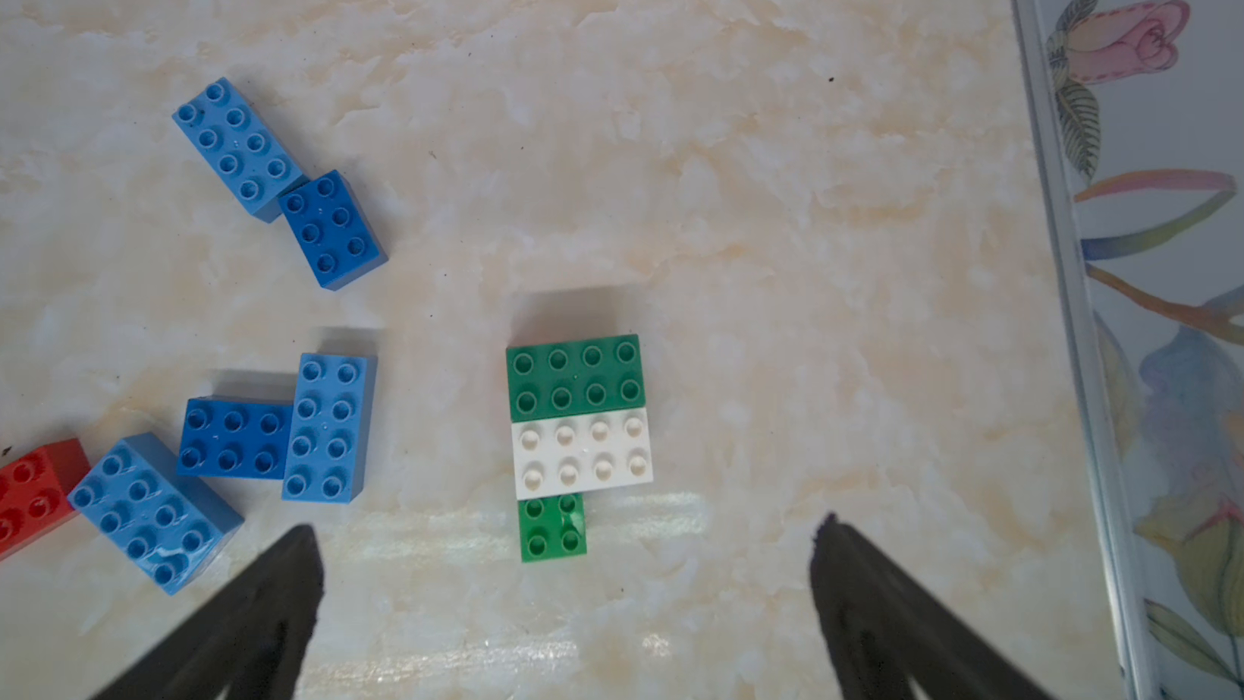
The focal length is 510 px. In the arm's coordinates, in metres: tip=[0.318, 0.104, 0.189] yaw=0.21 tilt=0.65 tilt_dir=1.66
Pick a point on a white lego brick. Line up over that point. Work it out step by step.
White lego brick: at (584, 452)
Going straight down, the gripper lands at: (544, 454)
Error right in the image ≈ 0.019 m
Error up in the image ≈ 0.001 m
Image right, in the arm's axes = (cos(yaw), sin(yaw)) = (cos(0.21), sin(0.21)) = (0.978, 0.208)
Image up, in the arm's axes = (-sin(yaw), cos(yaw)) = (-0.208, 0.978)
Move = error right * image right + error up * image up = 0.019 * (0.978, 0.208) + 0.001 * (-0.208, 0.978) = (0.018, 0.005) m
Goal = tip + move = (0.318, 0.104) + (0.018, 0.005) = (0.336, 0.109) m
Length of the move = sqrt(0.018^2 + 0.005^2) = 0.019 m
Lined up already (within 0.02 m)? 0.019 < 0.02, so yes
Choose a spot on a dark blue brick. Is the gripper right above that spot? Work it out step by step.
Dark blue brick: at (331, 231)
Going straight down, the gripper lands at: (544, 454)
Error right in the image ≈ -0.109 m
Error up in the image ≈ 0.100 m
Image right, in the arm's axes = (cos(yaw), sin(yaw)) = (cos(0.21), sin(0.21)) = (0.978, 0.208)
Image up, in the arm's axes = (-sin(yaw), cos(yaw)) = (-0.208, 0.978)
Move = error right * image right + error up * image up = -0.109 * (0.978, 0.208) + 0.100 * (-0.208, 0.978) = (-0.127, 0.075) m
Goal = tip + move = (0.318, 0.104) + (-0.127, 0.075) = (0.191, 0.179) m
Length of the move = sqrt((-0.127)^2 + 0.075^2) = 0.147 m
Lined up (within 0.02 m)? 0.147 >= 0.02, so no
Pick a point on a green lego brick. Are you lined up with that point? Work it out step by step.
Green lego brick: at (579, 376)
Going straight down, the gripper lands at: (544, 454)
Error right in the image ≈ 0.016 m
Error up in the image ≈ 0.033 m
Image right, in the arm's axes = (cos(yaw), sin(yaw)) = (cos(0.21), sin(0.21)) = (0.978, 0.208)
Image up, in the arm's axes = (-sin(yaw), cos(yaw)) = (-0.208, 0.978)
Move = error right * image right + error up * image up = 0.016 * (0.978, 0.208) + 0.033 * (-0.208, 0.978) = (0.009, 0.036) m
Goal = tip + move = (0.318, 0.104) + (0.009, 0.036) = (0.327, 0.140) m
Length of the move = sqrt(0.009^2 + 0.036^2) = 0.037 m
Lined up (within 0.02 m)? 0.037 >= 0.02, so no
